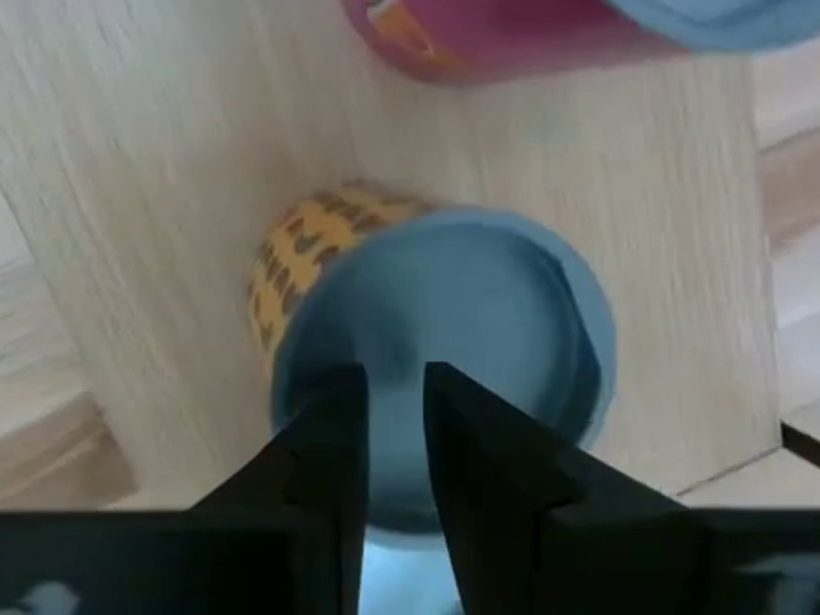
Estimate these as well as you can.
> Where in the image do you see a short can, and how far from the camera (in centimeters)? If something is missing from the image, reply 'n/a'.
(483, 299), 11.7 cm
